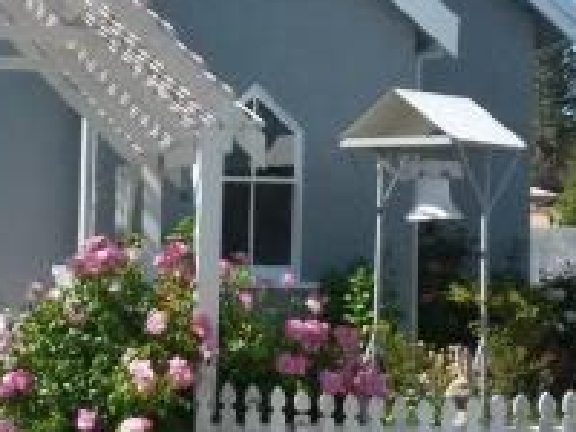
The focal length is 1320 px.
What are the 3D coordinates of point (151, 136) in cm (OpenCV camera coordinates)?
(-113, -65, 1085)

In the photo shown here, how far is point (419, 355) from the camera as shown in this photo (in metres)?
11.4

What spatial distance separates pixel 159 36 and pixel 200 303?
1503 mm

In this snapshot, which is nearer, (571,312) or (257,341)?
(257,341)

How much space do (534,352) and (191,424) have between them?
6989 millimetres

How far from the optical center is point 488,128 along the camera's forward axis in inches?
420

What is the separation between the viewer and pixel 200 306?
7394 mm

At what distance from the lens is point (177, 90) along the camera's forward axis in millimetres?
8269

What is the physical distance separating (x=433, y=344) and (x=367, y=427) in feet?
21.6

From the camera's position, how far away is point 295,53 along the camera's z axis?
45.0ft

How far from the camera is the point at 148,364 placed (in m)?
7.06

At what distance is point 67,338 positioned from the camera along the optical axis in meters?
7.33

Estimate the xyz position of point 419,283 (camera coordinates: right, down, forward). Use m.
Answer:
(1.36, 0.71, 14.36)

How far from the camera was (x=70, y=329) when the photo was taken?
7401mm

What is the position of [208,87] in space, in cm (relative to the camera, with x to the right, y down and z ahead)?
(-43, -70, 724)

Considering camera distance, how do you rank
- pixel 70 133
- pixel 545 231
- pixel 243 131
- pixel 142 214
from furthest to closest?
pixel 545 231 > pixel 70 133 > pixel 142 214 > pixel 243 131

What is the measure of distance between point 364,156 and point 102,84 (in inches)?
158

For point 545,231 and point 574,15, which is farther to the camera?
point 545,231

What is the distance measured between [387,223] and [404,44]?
1.85 metres

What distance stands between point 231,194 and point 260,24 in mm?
1784

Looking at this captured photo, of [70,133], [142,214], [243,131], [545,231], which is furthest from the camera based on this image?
[545,231]

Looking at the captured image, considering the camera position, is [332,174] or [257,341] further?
[332,174]

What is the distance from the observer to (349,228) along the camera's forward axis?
13.9 meters
